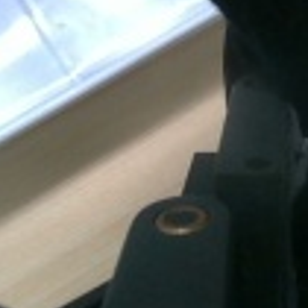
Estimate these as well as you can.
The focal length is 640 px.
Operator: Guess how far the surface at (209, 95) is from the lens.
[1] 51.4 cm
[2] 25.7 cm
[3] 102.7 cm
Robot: [2] 25.7 cm
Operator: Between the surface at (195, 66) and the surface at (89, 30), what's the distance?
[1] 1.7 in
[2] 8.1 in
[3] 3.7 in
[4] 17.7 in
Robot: [1] 1.7 in
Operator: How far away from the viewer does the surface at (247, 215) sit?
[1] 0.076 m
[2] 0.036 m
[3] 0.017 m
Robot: [1] 0.076 m
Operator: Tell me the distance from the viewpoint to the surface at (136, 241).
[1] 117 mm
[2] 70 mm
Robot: [2] 70 mm
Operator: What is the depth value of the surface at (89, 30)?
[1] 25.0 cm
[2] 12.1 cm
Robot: [1] 25.0 cm
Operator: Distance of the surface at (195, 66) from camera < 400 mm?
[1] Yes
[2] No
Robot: [1] Yes
